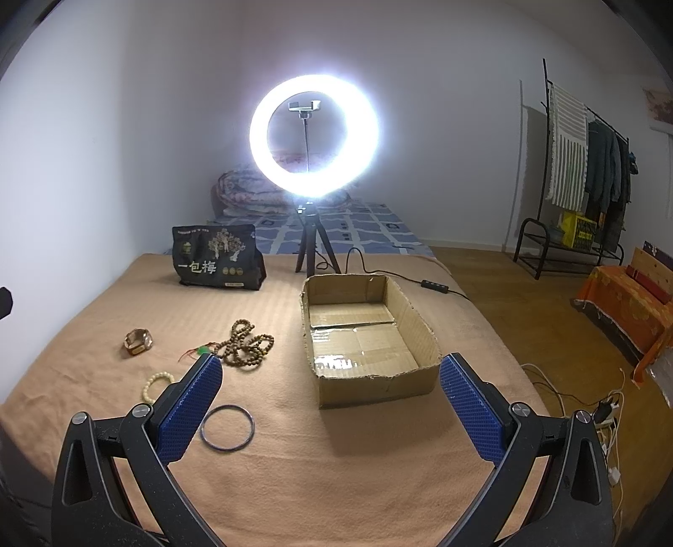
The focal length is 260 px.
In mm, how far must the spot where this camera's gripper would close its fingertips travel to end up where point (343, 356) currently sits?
269

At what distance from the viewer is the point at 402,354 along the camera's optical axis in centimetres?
38.5

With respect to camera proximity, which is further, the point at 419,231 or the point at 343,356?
the point at 419,231

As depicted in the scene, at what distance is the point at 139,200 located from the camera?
673 millimetres

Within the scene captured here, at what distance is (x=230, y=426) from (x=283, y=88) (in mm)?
596

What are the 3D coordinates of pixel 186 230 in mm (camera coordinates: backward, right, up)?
(-550, -352, 119)

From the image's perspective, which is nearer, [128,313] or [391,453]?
[391,453]

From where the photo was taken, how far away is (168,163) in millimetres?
808

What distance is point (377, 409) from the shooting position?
0.300 meters

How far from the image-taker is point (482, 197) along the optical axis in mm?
1710

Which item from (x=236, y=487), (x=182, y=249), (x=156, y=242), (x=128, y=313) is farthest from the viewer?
(x=156, y=242)

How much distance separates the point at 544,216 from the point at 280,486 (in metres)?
2.558

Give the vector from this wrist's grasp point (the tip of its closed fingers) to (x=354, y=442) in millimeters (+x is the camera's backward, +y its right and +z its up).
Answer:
(-128, 26, -153)

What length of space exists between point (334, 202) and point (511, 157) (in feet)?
5.145

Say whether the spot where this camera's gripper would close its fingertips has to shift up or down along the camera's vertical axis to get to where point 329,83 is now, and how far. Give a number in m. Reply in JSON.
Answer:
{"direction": "up", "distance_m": 0.421}

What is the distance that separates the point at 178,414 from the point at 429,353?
33.7 cm

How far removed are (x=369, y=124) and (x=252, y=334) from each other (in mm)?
451

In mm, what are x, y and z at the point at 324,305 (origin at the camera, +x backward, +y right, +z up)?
(-513, -14, -52)

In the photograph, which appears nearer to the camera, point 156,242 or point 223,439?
point 223,439

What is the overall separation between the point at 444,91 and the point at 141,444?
2093 mm

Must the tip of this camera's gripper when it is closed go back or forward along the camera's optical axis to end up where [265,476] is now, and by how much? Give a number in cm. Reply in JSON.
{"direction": "forward", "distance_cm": 8.3}

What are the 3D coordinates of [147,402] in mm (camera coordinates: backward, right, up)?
(-272, -266, -177)

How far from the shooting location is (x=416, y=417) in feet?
0.936

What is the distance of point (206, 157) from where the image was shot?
111.1 cm

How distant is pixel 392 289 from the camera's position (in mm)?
488

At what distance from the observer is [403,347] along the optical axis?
404mm

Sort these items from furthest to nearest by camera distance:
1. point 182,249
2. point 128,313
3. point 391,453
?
point 182,249 > point 128,313 > point 391,453
